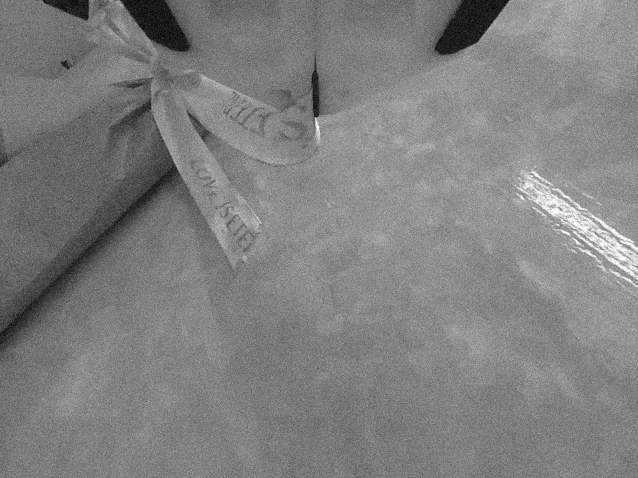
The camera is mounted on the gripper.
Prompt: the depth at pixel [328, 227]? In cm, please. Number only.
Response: 18

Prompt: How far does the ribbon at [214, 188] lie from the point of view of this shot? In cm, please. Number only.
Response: 23

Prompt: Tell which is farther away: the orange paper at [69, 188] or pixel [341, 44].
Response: orange paper at [69, 188]

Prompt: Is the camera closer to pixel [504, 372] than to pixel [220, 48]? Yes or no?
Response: no

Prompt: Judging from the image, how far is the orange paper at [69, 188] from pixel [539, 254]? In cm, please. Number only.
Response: 25

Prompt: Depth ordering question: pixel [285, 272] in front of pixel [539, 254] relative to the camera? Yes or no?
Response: no

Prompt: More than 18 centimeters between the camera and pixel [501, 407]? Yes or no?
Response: no

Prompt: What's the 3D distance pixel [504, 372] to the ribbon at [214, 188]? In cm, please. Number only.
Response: 18

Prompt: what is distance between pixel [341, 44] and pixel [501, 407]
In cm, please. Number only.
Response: 11

